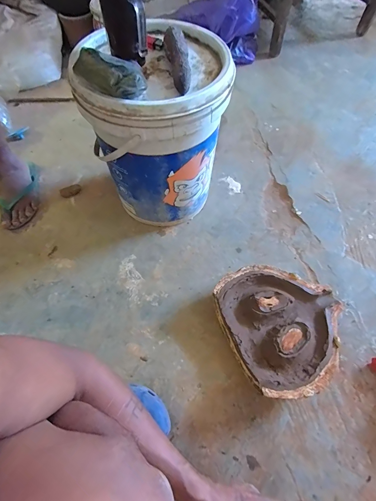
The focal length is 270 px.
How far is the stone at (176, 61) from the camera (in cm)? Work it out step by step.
Opposite edges: (169, 27), (188, 91)
Actual span ≈ 12.3 cm
Span in the image = √((188 − 169)² + (91 − 27)²) = 67 px
Depth = focal length × actual span ÷ span in the image = 270 × 12.3 ÷ 67 = 49.6 cm
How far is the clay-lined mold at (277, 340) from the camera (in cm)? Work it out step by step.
Opposite edges: (275, 268), (275, 399)
Actual span ≈ 29.2 cm
Span in the image = 399 − 268 = 131 px
Depth = focal length × actual span ÷ span in the image = 270 × 29.2 ÷ 131 = 60.2 cm
